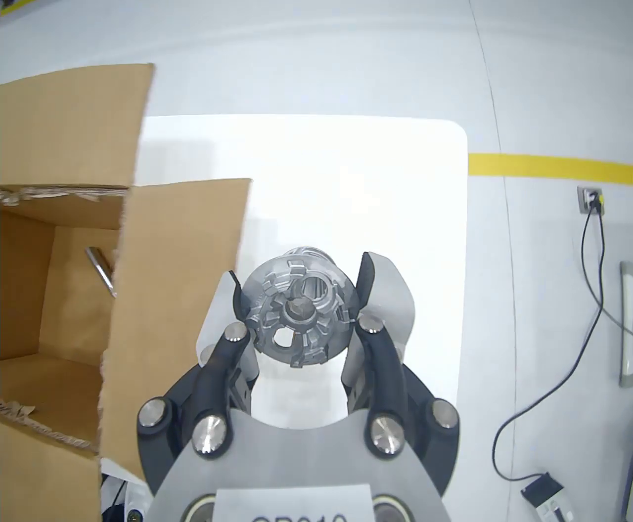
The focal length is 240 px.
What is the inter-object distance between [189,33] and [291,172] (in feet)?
4.876

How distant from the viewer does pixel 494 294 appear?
0.909 metres

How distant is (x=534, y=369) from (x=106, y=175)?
1.285 m

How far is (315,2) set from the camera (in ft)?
3.677

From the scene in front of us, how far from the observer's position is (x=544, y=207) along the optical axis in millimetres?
967

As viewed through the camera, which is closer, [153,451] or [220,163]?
[153,451]

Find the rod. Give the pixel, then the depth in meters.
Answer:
[100,269], 0.355 meters

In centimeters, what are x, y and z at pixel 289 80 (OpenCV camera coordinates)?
(-10.3, -83.5, 107.3)

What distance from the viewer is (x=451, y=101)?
3.320ft

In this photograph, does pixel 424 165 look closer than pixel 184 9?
Yes

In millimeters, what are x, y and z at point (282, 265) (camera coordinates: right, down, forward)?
(-14, 3, 112)

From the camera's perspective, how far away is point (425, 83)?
1.027 m

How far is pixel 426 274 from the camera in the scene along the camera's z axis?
12.92 inches

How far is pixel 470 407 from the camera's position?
2.707 ft

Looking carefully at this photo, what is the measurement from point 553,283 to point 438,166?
0.992m

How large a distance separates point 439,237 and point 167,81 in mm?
1488

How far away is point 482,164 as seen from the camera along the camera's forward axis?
40.52 inches

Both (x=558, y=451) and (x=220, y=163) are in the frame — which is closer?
(x=220, y=163)
